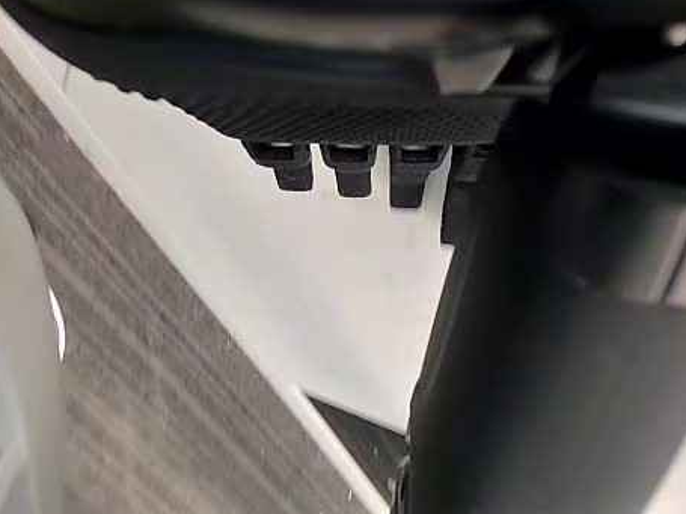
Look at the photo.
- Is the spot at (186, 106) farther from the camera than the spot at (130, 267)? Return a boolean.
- False
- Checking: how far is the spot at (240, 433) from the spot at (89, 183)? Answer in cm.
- About 41 centimeters, straight-line.
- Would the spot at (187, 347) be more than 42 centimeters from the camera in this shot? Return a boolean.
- True
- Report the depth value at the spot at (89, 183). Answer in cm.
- Somewhere near 58 centimeters.
